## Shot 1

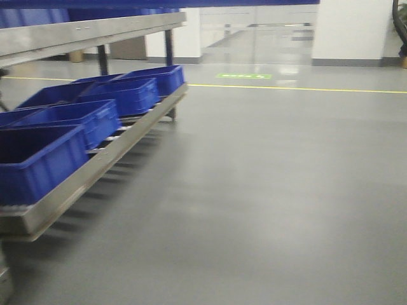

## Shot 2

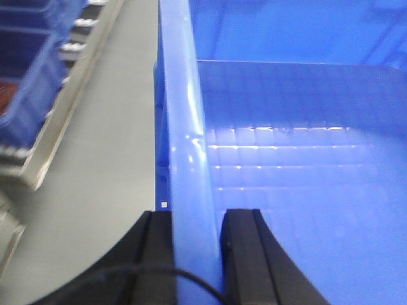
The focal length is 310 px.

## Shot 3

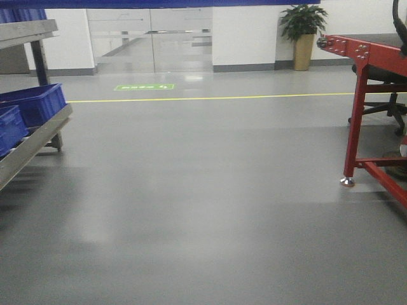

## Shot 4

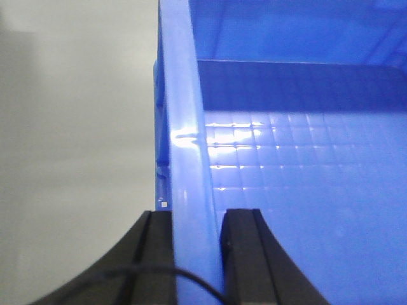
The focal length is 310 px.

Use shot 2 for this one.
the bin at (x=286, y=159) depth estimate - 31.1 centimetres.
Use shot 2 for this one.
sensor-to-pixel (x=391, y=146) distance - 35.0 centimetres.
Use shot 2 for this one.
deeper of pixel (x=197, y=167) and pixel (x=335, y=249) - Pixel (x=335, y=249).
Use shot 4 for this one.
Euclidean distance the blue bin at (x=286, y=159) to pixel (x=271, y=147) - 1.9 centimetres.
